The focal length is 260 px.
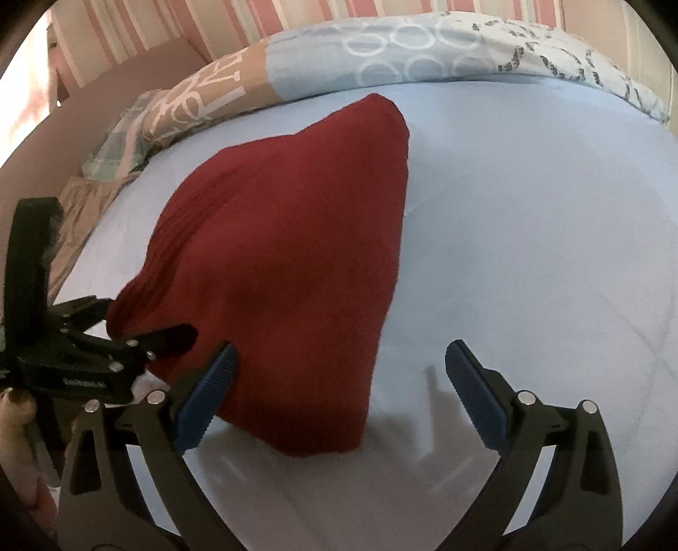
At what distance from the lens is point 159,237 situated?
16.7 cm

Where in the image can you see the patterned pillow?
(423,47)

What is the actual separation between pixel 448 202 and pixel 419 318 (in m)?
0.11

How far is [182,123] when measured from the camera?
23.72 inches

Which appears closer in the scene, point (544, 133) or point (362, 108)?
point (362, 108)

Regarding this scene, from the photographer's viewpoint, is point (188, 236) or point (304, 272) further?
point (188, 236)

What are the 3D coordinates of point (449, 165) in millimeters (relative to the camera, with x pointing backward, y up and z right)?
(-235, 108, 113)

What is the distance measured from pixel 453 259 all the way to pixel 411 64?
47.1cm

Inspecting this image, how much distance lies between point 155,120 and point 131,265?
2.170ft

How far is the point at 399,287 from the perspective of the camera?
0.564 ft

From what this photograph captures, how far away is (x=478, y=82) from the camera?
1.232ft

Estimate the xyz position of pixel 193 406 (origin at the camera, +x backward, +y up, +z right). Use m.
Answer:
(-0.069, -0.045, -0.049)

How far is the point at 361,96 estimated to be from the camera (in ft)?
1.39

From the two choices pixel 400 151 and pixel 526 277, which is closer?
pixel 526 277

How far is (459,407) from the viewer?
11.8 centimetres

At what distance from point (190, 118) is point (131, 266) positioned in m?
0.54

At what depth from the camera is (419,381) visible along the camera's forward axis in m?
0.13

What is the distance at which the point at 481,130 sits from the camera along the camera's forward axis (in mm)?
265
